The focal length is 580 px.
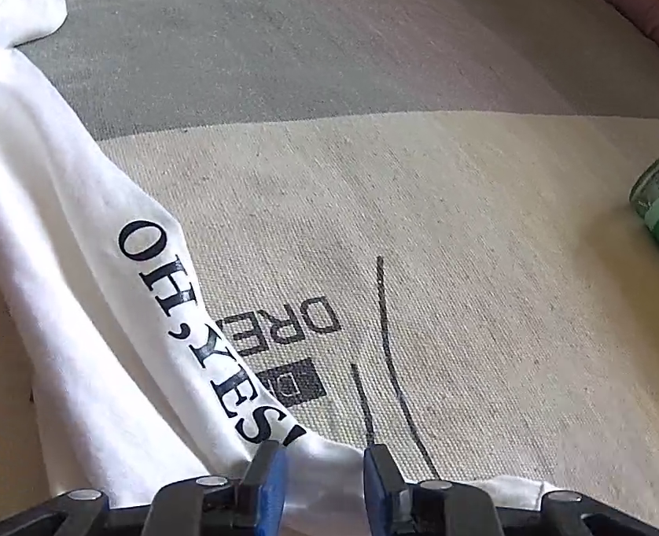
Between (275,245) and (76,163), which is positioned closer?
(76,163)

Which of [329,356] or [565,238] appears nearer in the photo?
[329,356]

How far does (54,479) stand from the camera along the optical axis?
0.129 meters

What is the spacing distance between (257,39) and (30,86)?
0.519 ft

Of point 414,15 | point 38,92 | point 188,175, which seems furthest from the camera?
point 414,15

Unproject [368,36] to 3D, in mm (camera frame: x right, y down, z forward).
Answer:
(25, -149, 356)

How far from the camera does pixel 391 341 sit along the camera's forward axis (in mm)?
200

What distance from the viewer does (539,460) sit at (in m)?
0.182

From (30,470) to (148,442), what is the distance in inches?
1.66

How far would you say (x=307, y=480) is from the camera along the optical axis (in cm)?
14.1

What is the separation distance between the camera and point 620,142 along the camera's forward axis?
347mm

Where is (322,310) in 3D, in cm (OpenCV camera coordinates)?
(-0.2, 1.4, 20.1)

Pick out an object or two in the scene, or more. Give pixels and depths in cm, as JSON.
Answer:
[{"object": "T-shirt", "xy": [60, 222], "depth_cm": 16.4}]

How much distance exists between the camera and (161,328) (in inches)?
6.06

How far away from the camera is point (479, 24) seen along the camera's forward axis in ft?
1.370

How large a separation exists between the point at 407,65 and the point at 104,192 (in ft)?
0.742

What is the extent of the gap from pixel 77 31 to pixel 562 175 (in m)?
0.281

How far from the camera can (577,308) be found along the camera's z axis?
23.4cm
